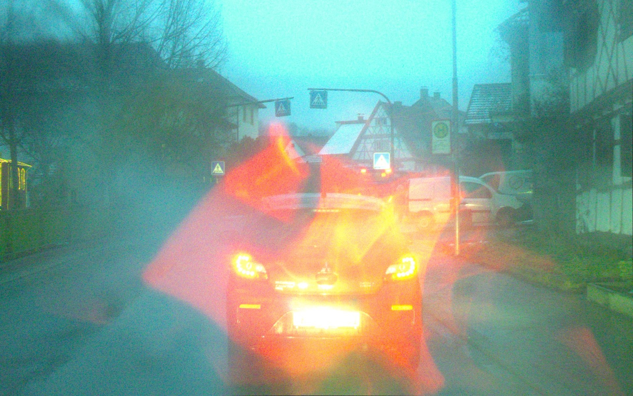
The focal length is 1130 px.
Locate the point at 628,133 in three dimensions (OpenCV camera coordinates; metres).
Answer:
(5.07, -0.96, 18.21)

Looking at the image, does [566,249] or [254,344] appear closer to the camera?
[254,344]

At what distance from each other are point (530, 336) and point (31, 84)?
1856cm

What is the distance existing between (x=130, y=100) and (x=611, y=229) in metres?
20.8

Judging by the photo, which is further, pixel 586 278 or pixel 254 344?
pixel 586 278

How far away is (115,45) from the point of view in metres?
38.1

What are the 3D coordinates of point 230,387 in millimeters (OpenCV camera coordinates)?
(-639, 1465, 8595)

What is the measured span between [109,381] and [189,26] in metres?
30.2

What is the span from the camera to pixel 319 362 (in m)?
8.49

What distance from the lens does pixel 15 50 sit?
2744cm

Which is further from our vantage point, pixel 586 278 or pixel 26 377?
pixel 586 278

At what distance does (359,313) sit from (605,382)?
1947mm

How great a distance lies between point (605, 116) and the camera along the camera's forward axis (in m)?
20.5

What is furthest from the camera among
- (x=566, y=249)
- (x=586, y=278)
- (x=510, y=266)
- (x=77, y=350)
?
(x=566, y=249)

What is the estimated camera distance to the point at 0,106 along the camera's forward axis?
24262 millimetres

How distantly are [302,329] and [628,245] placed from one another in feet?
34.8

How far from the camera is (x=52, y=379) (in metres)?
8.83

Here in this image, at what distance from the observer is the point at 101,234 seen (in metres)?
31.0

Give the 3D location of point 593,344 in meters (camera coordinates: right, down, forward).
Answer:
(2.60, 1.39, 10.52)

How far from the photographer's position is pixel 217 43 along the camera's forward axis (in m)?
39.2

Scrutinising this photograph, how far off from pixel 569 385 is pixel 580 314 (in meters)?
4.39

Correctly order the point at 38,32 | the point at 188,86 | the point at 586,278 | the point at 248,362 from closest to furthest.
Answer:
the point at 248,362 < the point at 586,278 < the point at 38,32 < the point at 188,86

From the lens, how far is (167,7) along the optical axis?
38104mm
